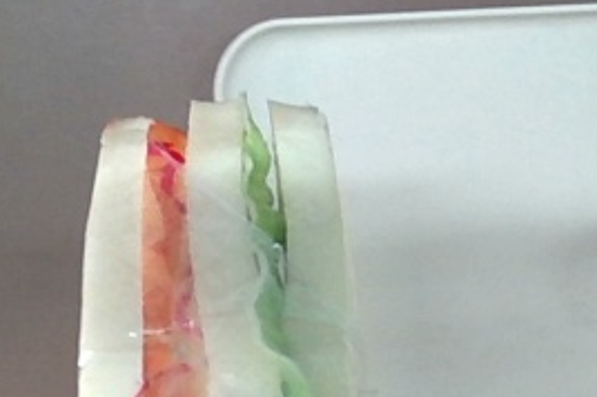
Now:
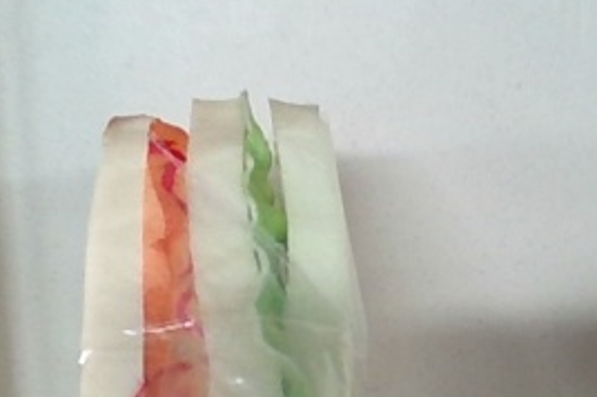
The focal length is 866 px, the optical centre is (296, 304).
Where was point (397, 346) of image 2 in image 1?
[467, 276]
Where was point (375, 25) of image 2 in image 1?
[458, 100]
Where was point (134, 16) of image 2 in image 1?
[321, 94]
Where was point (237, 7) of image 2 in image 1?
[381, 90]
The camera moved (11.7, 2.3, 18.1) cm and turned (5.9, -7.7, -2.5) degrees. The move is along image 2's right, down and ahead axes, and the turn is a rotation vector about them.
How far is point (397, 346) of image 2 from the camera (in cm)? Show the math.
In image 1: (467, 276)
Lens distortion: small
Corrected for the turn = (467, 276) rotated by (-5.9, 7.7, 2.5) degrees = (592, 376)
Disparity in x = 592 - 397 = 195 px
Pixels from centre = 592 - 296 = 296 px
Depth = (focal length × move right - pixels from centre × move ahead) / disparity = (866 × 11.7 - 296 × 18.1) / 195 = (10132.2 - 5357.6) / 195 = 4774.6 / 195 = 24.5 cm
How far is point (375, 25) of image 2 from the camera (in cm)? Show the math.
In image 1: (458, 100)
Lens distortion: small
Corrected for the turn = (458, 100) rotated by (-5.9, 7.7, 2.5) degrees = (585, 197)
Disparity in x = 585 - 375 = 210 px
Pixels from centre = 585 - 296 = 289 px
Depth = (focal length × move right - pixels from centre × move ahead) / disparity = (866 × 11.7 - 289 × 18.1) / 210 = (10132.2 - 5230.9) / 210 = 4901.3 / 210 = 23.3 cm
